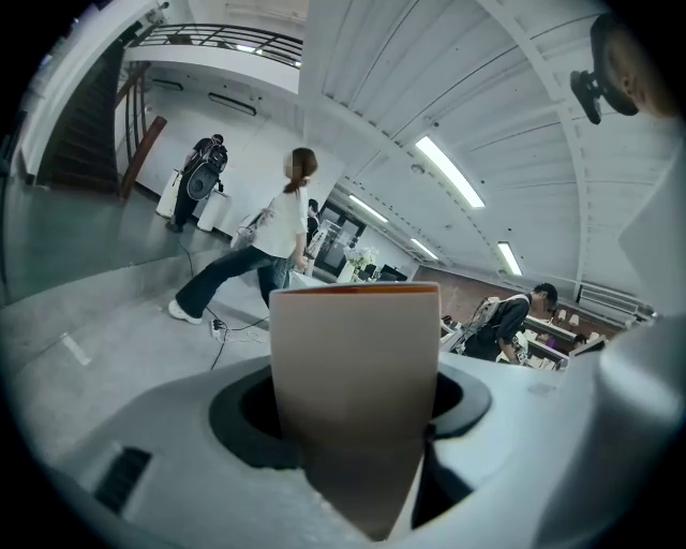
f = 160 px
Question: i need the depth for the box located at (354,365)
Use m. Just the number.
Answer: 0.06

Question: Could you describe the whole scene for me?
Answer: This is a fisheye view of a large indoor space with a pale ceiling, long bright lights and a staircase on the left. A beige box-like object stands up close in front of the camera, near the gripper. Behind it, a person in a white top walks past while others stand or bend over around the room.

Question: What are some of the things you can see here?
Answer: A beige box-like object, several people, a staircase, ceiling lights, cables on the floor and some white flowers.

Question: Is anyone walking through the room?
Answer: Yes, someone is mid-stride.

